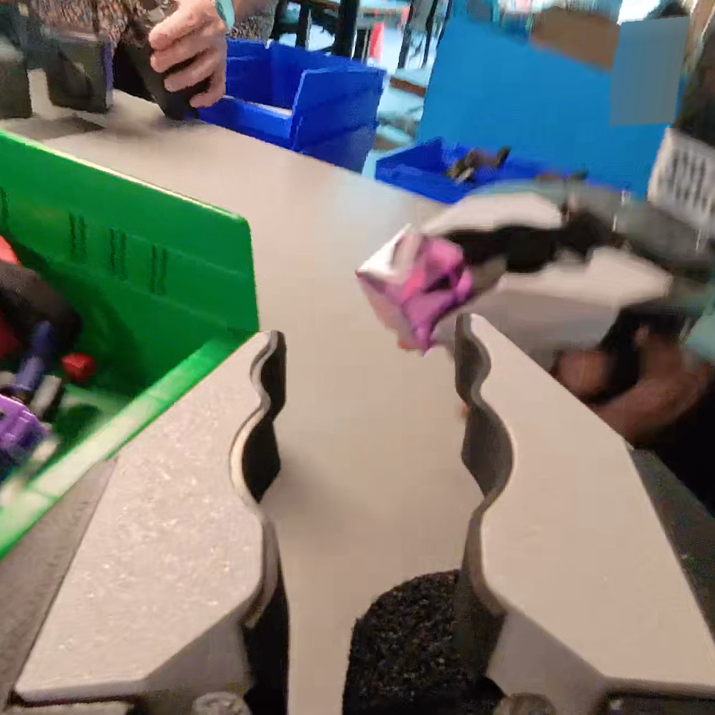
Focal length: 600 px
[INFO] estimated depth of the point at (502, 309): 18.0cm
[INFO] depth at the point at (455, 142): 91.0cm
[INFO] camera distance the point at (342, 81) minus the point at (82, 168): 54.3cm
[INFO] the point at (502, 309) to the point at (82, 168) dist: 21.7cm
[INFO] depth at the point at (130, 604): 7.0cm
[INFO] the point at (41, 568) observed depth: 7.5cm
